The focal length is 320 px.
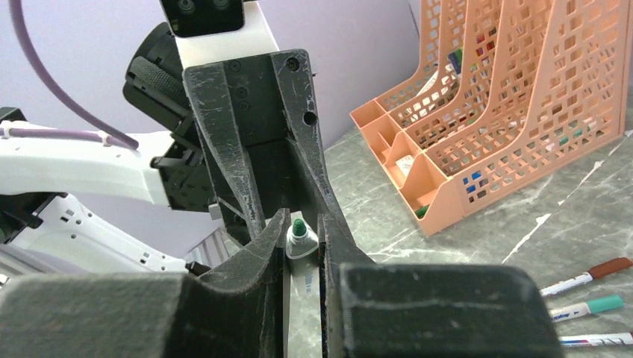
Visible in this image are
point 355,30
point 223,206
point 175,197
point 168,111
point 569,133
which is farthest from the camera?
point 355,30

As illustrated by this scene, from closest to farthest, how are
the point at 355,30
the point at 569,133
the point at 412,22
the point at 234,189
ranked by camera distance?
the point at 234,189
the point at 569,133
the point at 355,30
the point at 412,22

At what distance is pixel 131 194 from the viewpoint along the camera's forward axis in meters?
0.32

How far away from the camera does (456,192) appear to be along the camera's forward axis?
1.529 ft

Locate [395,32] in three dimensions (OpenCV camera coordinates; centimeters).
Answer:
(19.0, -37.4, 83.2)

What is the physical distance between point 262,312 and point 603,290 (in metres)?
0.44

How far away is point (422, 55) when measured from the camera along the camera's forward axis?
2.209 ft

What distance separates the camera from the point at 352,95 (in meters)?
0.84

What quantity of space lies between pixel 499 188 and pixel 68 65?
73.9cm

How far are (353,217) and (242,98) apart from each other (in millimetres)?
464

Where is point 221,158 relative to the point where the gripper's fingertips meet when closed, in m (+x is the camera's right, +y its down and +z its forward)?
(-0.047, -0.029, 0.020)

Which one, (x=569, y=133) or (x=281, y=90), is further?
(x=569, y=133)

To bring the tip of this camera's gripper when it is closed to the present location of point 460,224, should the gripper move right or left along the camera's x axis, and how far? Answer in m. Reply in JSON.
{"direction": "right", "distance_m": 0.218}

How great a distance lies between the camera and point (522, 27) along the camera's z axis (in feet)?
1.42

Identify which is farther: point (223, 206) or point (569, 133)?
point (569, 133)

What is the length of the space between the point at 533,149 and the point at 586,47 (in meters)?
0.14

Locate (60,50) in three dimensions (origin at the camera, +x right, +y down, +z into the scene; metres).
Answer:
(-0.444, -0.216, 0.542)

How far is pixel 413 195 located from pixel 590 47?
0.31 m

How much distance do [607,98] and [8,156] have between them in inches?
27.07

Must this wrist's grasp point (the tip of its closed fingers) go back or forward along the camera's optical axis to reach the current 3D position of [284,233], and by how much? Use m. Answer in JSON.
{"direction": "back", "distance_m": 0.033}

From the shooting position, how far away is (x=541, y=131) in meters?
0.44

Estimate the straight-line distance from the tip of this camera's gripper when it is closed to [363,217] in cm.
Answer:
46.5

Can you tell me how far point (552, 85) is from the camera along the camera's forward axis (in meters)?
0.40

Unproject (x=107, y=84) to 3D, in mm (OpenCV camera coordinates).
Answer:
(-395, -170, 588)

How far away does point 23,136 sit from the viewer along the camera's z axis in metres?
0.32

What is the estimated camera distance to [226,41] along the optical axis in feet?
0.61

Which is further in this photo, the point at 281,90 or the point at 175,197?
the point at 175,197
